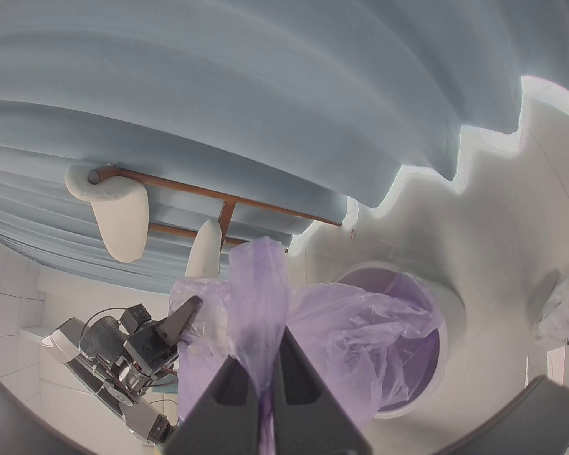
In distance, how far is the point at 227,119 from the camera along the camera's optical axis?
0.965 feet

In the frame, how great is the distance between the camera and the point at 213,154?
1.327 feet

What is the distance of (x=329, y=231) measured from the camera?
27.22 inches

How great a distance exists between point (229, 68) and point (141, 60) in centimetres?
13.7

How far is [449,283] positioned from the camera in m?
0.34

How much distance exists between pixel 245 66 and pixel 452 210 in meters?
0.49

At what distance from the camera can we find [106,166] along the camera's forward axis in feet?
1.01

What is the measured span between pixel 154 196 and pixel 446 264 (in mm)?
795

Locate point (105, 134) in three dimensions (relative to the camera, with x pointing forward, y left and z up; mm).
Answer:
(295, 370, 196)

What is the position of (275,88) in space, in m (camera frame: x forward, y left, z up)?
(0.287, 0.012, 0.228)

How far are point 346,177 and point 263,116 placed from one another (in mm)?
225

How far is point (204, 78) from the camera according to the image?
0.24 meters

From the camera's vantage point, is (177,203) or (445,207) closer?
(445,207)

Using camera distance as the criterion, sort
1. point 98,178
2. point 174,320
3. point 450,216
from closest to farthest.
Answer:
1. point 174,320
2. point 98,178
3. point 450,216

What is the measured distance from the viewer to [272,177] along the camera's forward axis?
0.48m

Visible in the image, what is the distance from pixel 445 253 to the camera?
1.194ft

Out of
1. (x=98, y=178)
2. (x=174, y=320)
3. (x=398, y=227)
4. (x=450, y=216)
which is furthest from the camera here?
(x=398, y=227)

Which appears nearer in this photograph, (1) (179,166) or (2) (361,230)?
(1) (179,166)

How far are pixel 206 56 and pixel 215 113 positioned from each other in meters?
0.09

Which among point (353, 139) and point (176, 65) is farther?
point (353, 139)

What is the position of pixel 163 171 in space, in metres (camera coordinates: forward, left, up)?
(0.382, 0.264, 0.124)

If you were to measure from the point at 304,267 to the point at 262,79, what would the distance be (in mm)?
640

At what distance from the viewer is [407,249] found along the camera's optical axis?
0.45 m
